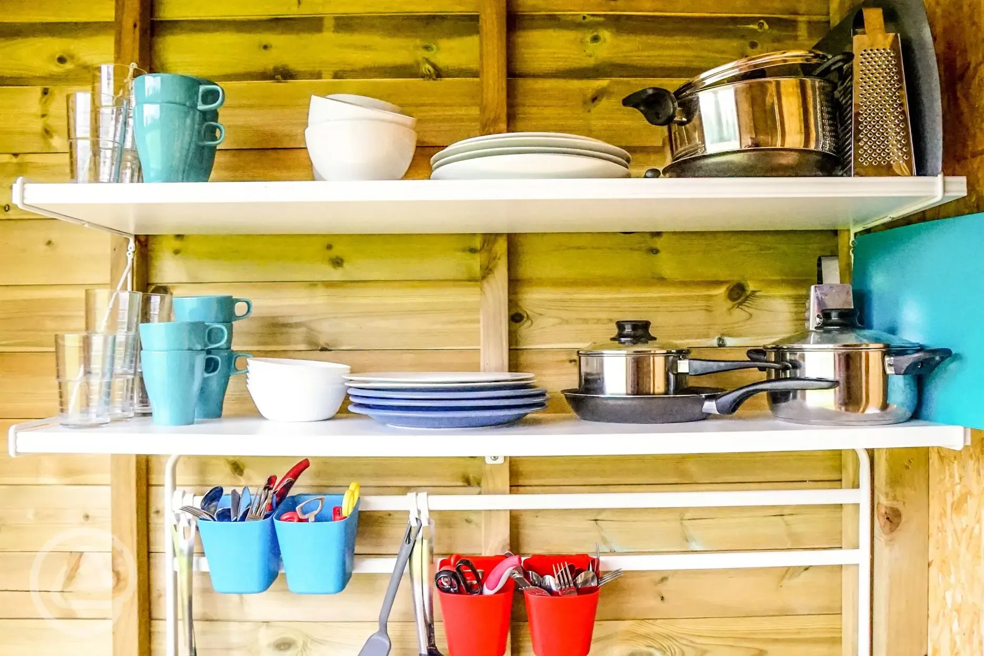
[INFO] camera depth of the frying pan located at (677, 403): 111.2 cm
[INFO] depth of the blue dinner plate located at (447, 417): 107.4 cm
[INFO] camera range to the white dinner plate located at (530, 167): 107.6 cm
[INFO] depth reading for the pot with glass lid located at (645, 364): 110.5 cm
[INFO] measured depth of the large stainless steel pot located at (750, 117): 107.0 cm
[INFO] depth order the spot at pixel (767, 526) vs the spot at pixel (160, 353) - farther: the spot at pixel (767, 526)
